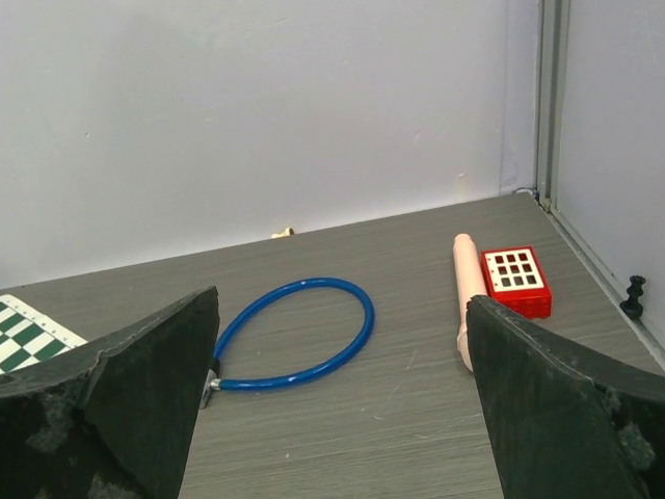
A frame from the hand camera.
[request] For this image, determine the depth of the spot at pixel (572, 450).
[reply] 7.8 cm.
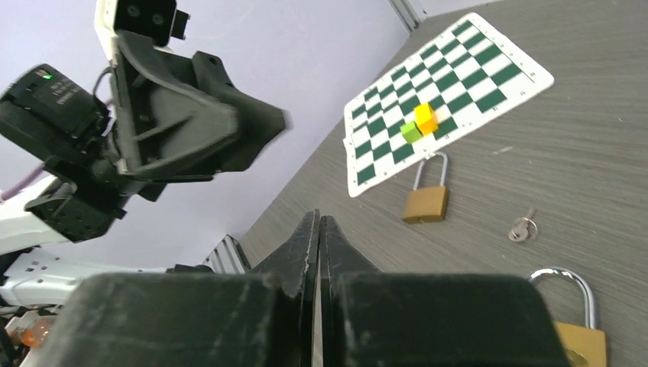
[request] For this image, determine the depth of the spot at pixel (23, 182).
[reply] 60.0 cm.
